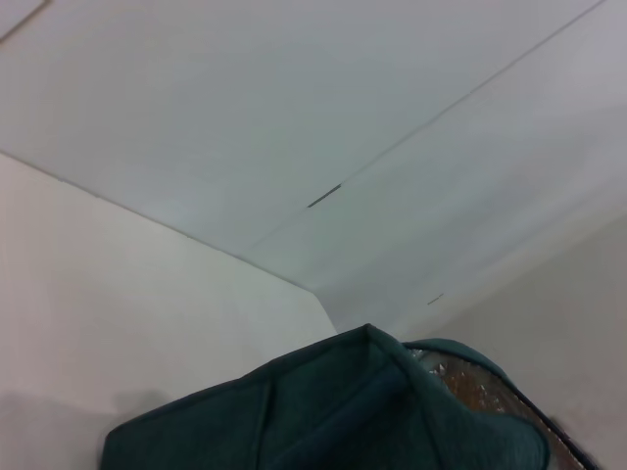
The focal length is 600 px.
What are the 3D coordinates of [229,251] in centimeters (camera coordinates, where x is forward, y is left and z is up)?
(65.6, 8.5, -1.4)

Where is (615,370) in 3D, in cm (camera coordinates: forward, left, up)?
(150.9, -77.3, -33.2)

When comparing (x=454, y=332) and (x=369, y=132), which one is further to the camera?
(x=454, y=332)

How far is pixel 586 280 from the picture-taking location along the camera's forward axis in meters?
1.56

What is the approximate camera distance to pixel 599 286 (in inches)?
61.13

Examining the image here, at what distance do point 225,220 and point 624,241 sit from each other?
131.1 centimetres

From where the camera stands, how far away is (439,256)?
1056mm

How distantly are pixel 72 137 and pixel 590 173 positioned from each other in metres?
0.94

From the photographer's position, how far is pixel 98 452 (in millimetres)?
318

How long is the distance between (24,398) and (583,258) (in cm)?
154.5

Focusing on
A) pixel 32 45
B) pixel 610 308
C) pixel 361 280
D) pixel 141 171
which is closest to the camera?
pixel 32 45

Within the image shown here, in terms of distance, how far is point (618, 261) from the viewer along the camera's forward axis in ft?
5.08

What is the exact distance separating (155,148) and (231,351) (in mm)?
193

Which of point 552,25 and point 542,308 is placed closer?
point 552,25

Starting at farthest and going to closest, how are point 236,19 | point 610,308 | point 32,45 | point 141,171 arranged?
point 610,308
point 141,171
point 236,19
point 32,45

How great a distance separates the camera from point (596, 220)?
1445 mm

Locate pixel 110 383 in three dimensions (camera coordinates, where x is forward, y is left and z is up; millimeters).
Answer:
(359, 118, -87)

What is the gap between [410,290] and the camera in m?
1.17

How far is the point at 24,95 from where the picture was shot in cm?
36.2

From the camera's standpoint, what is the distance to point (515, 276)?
61.73 inches

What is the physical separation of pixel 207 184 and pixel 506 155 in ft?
1.51

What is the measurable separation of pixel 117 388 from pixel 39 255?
9.5cm

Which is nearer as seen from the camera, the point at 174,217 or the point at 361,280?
the point at 174,217
